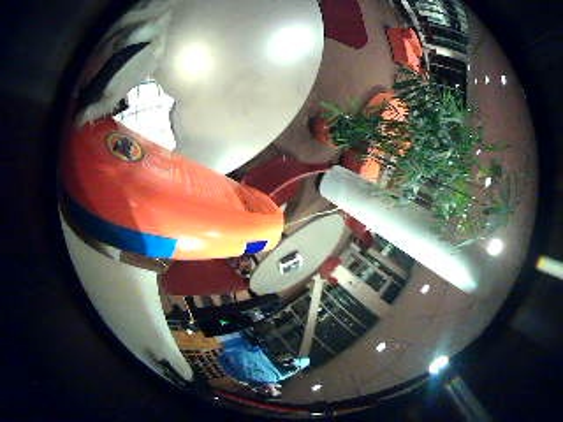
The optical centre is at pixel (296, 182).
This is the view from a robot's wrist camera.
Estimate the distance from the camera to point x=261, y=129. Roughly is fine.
Close to 377 mm.

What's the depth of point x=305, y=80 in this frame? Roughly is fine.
About 392 mm.

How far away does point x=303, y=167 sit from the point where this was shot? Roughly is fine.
Close to 648 mm.

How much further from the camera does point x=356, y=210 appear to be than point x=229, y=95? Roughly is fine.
Just about 1148 mm.

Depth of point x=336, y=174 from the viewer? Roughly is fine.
Around 1719 mm.

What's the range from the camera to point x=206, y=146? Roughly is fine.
Roughly 303 mm from the viewpoint.

